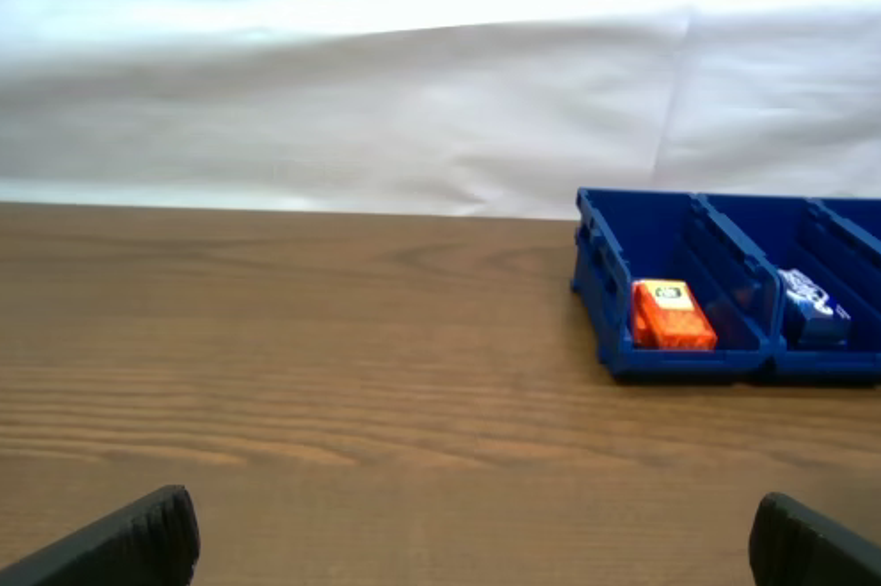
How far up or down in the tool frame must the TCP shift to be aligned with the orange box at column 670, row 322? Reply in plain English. Move 10 cm down.
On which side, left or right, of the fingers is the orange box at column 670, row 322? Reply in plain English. Right, as far as I can tell.
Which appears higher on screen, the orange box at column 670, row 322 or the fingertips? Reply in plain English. The orange box at column 670, row 322 is higher in the photo.
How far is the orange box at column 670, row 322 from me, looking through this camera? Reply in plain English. Approximately 37 cm.
